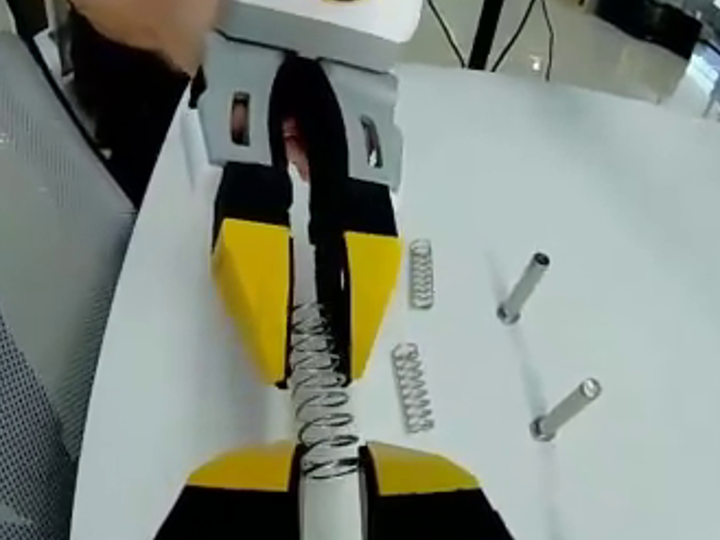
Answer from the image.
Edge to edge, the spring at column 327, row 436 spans 1.7 centimetres.
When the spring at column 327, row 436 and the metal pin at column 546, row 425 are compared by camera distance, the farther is the metal pin.
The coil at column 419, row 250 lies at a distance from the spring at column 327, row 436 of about 24.2 centimetres.
